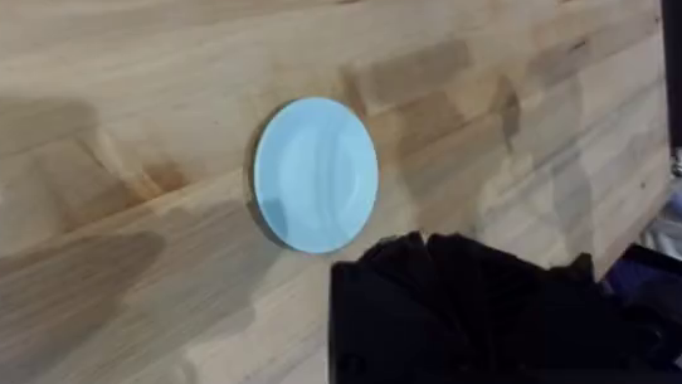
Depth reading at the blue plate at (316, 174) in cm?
34.1 cm
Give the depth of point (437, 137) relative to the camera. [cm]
44.2 cm
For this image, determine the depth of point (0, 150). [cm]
21.9 cm
